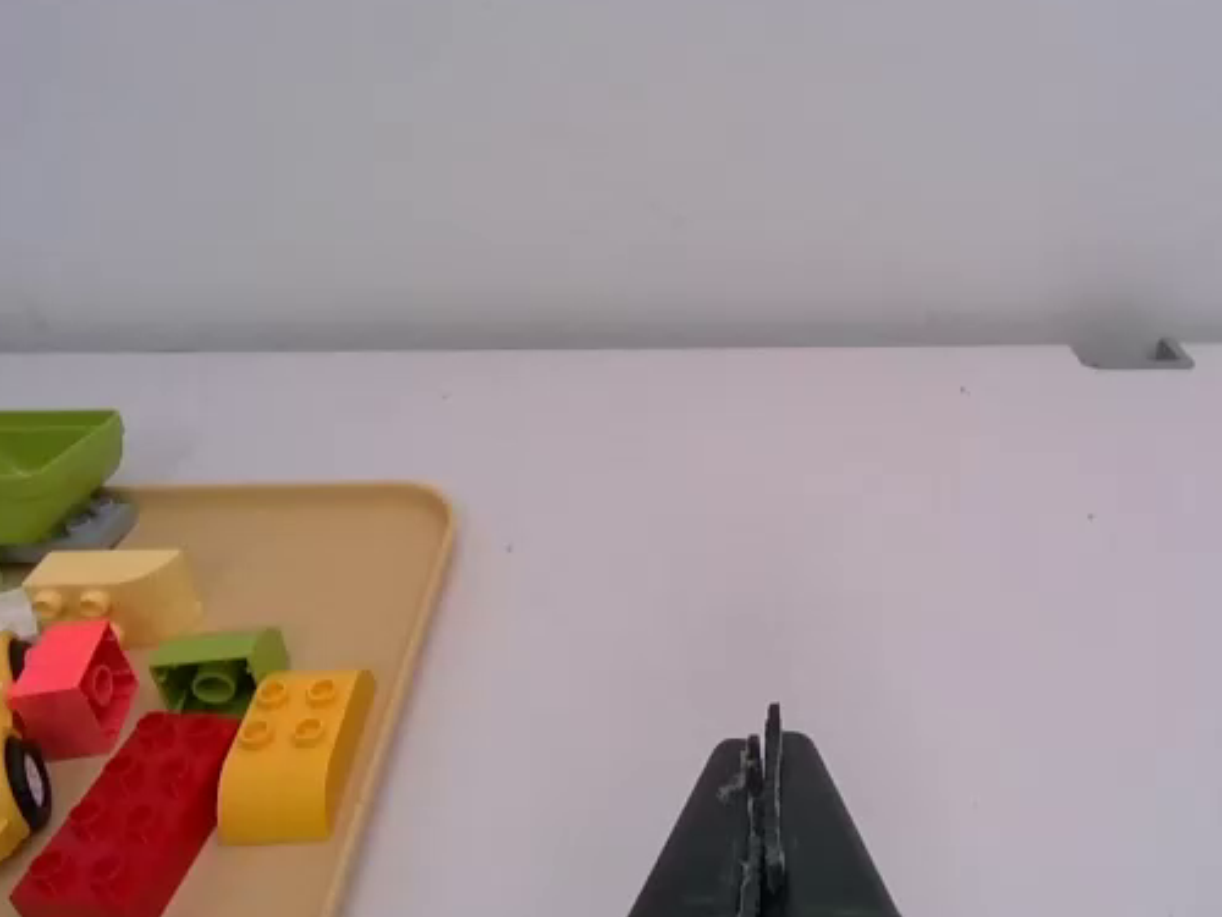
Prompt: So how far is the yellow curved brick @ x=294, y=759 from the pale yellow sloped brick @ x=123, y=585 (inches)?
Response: Approximately 4.5 inches

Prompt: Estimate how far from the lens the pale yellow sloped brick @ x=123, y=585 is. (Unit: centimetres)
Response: Approximately 34.3 centimetres

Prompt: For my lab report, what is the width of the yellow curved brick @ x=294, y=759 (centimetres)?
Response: Approximately 3.7 centimetres

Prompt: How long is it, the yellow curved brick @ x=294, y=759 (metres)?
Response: Approximately 0.054 metres

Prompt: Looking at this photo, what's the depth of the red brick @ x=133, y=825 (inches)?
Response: Approximately 10.7 inches

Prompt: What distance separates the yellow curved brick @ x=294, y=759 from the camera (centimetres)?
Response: Approximately 28.8 centimetres

